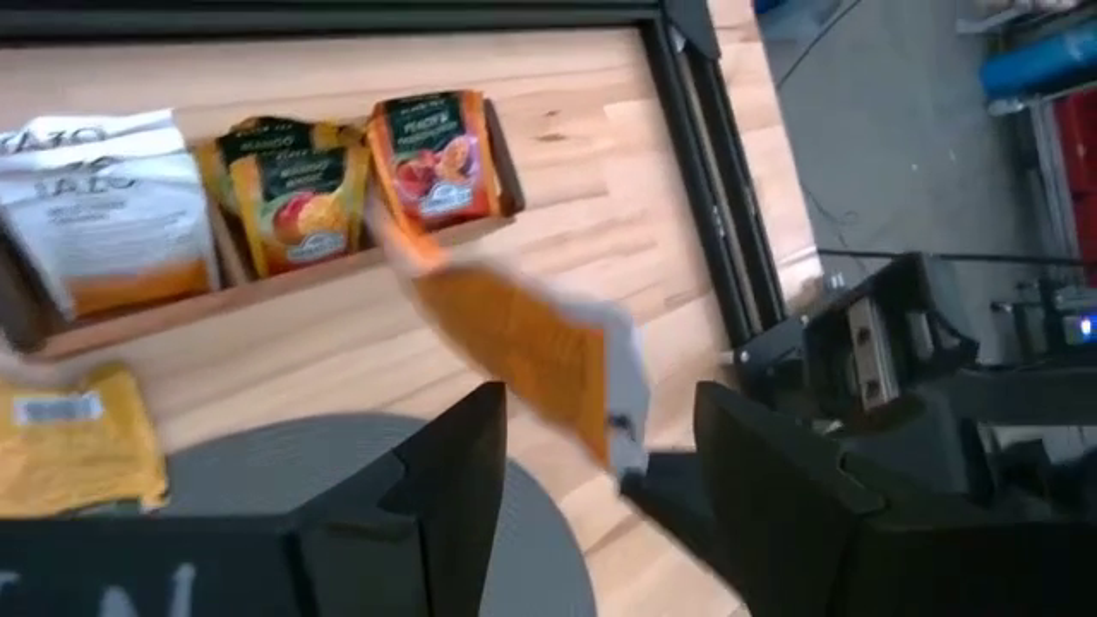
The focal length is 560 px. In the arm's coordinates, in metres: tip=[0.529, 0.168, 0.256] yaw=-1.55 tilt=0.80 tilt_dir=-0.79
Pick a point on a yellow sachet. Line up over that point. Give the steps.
Yellow sachet: pixel (81, 460)
Where the gripper would land: (597, 410)
Error right in the image ≈ -0.096 m
Error up in the image ≈ -0.023 m
Image right, in the arm's axes = (cos(yaw), sin(yaw)) = (cos(-1.55), sin(-1.55)) = (0.021, -1.000)
Image up, in the arm's axes = (-sin(yaw), cos(yaw)) = (1.000, 0.021)
Move = error right × image right + error up × image up = -0.096 × (0.021, -1.000) + (-0.023) × (1.000, 0.021) = (-0.025, 0.096) m
Goal = tip + move = (0.529, 0.168) + (-0.025, 0.096) = (0.504, 0.264) m
Distance to move = √((-0.025)² + 0.096²) = 0.099 m
Lined up to begin with (within 0.02 m)? 0.099 ≥ 0.02, so no
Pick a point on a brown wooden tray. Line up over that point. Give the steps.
Brown wooden tray: pixel (47, 340)
Where the gripper would land: (597, 410)
Error right in the image ≈ -0.108 m
Error up in the image ≈ 0.027 m
Image right, in the arm's axes = (cos(yaw), sin(yaw)) = (cos(-1.55), sin(-1.55)) = (0.021, -1.000)
Image up, in the arm's axes = (-sin(yaw), cos(yaw)) = (1.000, 0.021)
Move = error right × image right + error up × image up = -0.108 × (0.021, -1.000) + 0.027 × (1.000, 0.021) = (0.025, 0.109) m
Goal = tip + move = (0.529, 0.168) + (0.025, 0.109) = (0.554, 0.277) m
Distance to move = √(0.025² + 0.109²) = 0.112 m
Lined up to begin with (within 0.02 m)? 0.112 ≥ 0.02, so no
